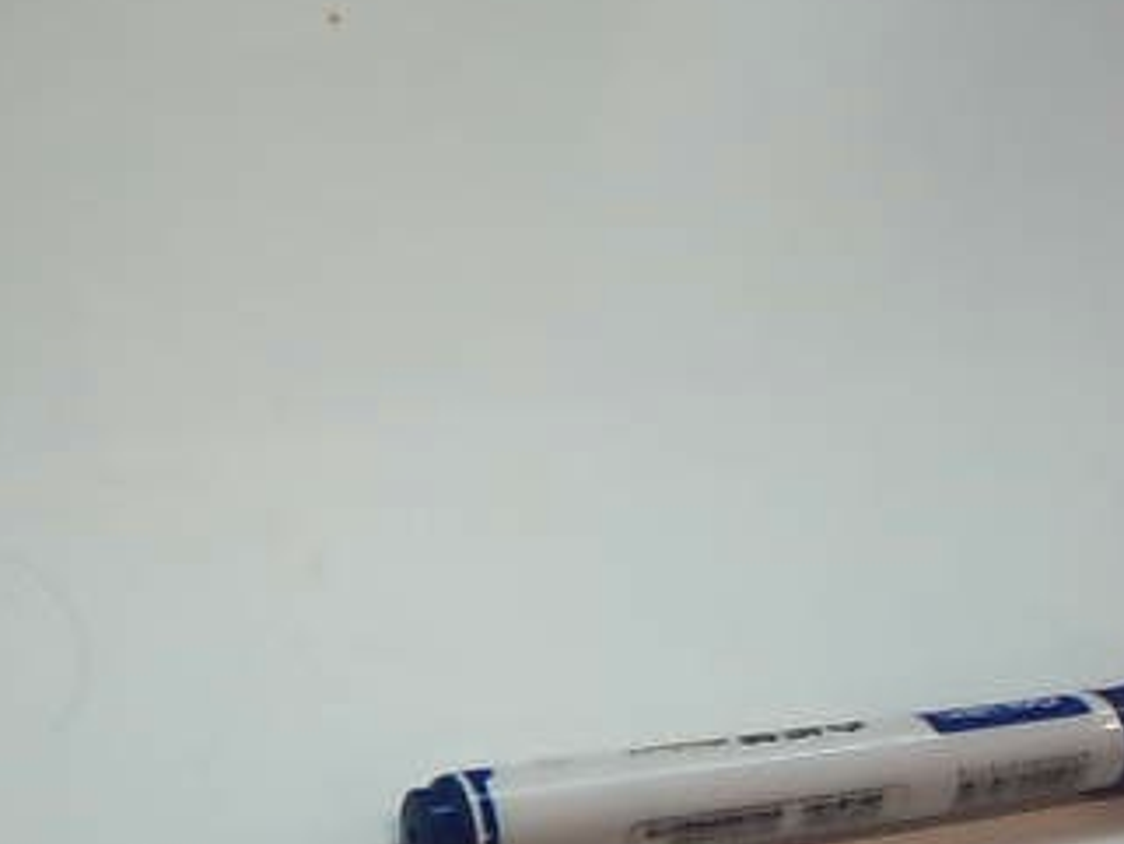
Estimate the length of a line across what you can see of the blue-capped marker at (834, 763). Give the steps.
Real span ≈ 1.6 cm
Edge pixels: (828, 722), (846, 836)
Apparent span = √((846 − 828)² + (836 − 722)²) = 115 px
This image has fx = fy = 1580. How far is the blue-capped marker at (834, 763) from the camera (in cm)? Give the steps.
Distance from the camera = focal length × real span ÷ apparent span = 1580 × 1.6 ÷ 115 = 22.0 cm
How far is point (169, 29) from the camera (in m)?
0.351
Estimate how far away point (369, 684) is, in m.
0.235
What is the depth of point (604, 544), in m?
0.266
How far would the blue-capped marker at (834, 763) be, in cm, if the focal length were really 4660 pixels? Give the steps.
Distance from the camera = focal length × real span ÷ apparent span = 4660 × 1.6 ÷ 115 = 64.8 cm
